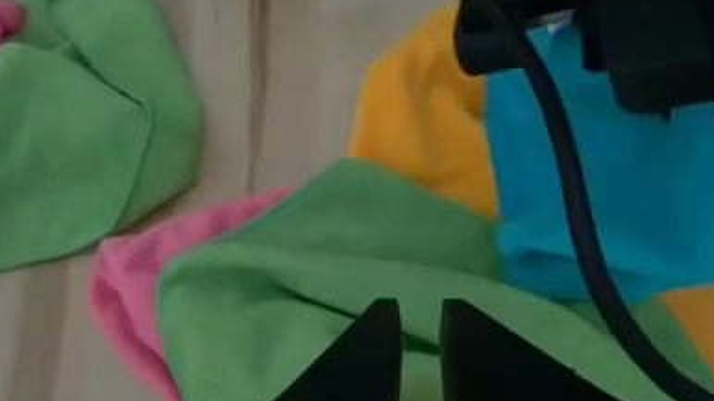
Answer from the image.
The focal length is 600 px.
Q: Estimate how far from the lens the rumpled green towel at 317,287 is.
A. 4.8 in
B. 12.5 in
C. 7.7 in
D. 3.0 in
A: B
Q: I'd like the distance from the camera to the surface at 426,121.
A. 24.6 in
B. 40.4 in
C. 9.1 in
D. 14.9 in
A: D
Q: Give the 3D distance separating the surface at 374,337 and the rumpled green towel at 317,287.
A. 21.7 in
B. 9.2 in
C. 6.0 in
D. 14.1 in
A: B
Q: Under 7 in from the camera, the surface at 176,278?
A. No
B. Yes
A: A
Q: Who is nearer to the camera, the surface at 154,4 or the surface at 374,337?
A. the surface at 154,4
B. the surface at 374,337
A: B
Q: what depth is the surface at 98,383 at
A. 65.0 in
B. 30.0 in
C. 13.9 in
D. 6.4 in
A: C
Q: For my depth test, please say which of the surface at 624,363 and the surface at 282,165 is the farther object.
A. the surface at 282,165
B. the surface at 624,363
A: A
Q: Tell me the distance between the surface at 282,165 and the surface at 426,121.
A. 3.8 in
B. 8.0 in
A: A
